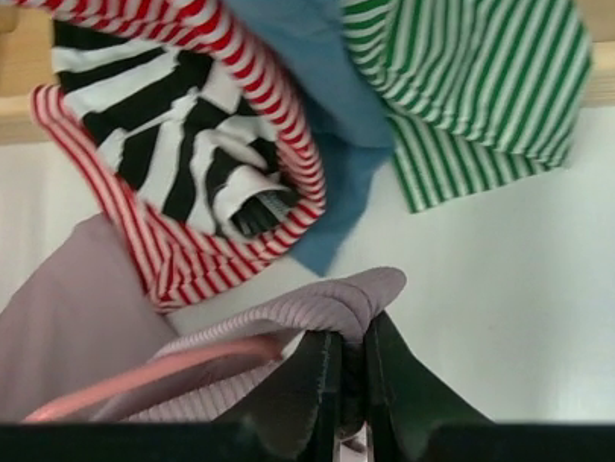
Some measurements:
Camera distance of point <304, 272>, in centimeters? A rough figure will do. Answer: Around 39 cm.
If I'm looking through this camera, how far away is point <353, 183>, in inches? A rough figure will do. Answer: Around 15 in.
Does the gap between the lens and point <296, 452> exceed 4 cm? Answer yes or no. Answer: Yes.
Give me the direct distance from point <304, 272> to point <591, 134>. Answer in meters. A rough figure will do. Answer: Around 0.20 m.
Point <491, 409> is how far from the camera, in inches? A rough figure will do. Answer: Around 13 in.
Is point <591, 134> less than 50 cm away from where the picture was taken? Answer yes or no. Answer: Yes.
